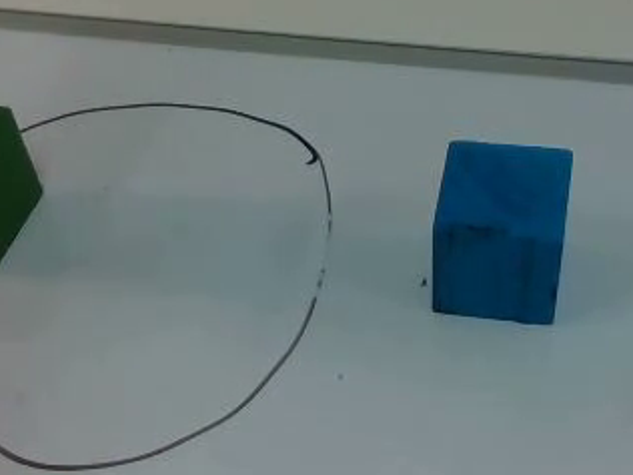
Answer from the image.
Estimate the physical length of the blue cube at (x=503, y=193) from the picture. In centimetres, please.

About 6.7 cm.

